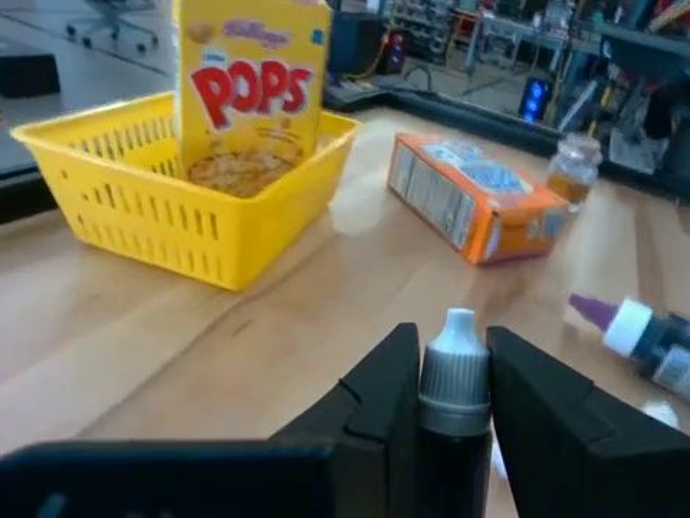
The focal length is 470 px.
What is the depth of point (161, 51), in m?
3.72
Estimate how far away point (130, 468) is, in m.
0.04
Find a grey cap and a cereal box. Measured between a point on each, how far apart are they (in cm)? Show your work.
Grey cap: pixel (454, 409), depth ≈ 9.3 cm
Cereal box: pixel (493, 210), depth ≈ 27.6 cm
Difference in the image plane ≈ 7.3 cm
Depth difference = 27.6 − 9.3 = 18.3 cm
Distance = √(difference in the image plane² + depth difference²) = √(7.3² + 18.3²) = 19.7 cm
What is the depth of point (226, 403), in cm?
17.0
